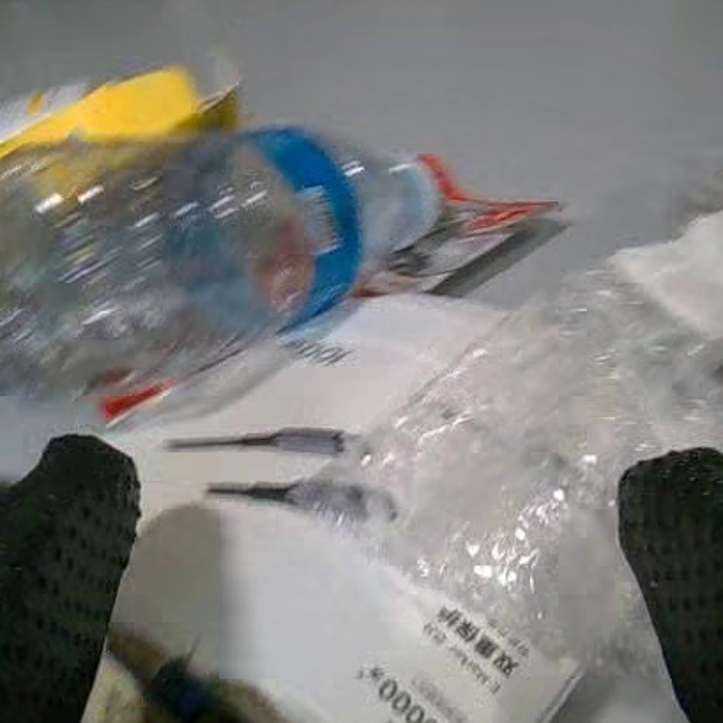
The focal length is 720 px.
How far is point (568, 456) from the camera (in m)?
0.137
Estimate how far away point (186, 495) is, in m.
0.148
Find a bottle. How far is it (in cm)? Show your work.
Location: (110, 269)
Edge pixels: (177, 139), (191, 372)
Apparent size = √((191 − 177)² + (372 − 139)²) = 233 px
Real size ≈ 5.7 cm
Distance = focal length × real size / apparent size = 720 × 5.7 / 233 = 17.6 cm
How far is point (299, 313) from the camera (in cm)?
19.3
